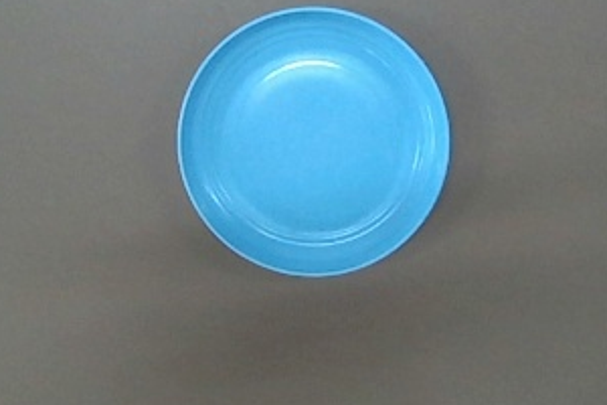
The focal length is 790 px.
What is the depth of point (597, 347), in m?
0.61
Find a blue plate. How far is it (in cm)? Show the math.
Location: (316, 118)
Opposite edges: (179, 141), (448, 141)
Span in pixels = 448 - 179 = 269 px
Physical span ≈ 19.6 cm
Depth = focal length * physical span / span in pixels = 790 * 19.6 / 269 = 57.6 cm
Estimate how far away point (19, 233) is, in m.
0.61
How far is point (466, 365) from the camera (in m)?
0.62
